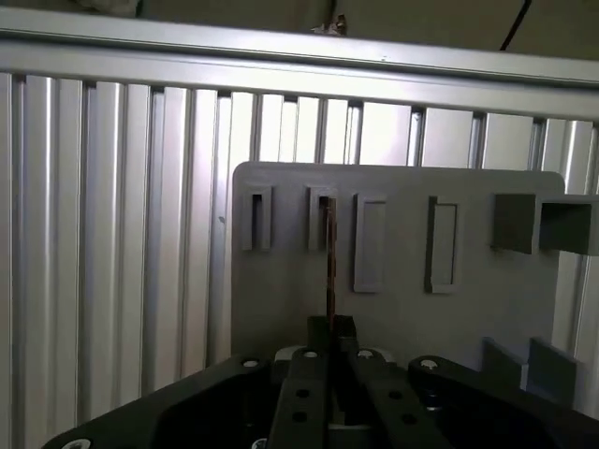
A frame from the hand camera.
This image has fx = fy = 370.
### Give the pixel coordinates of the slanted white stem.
I don't see the slanted white stem anywhere in the frame.

### distance from camera to the slot blocks located at (324,217)?
~21.6 cm

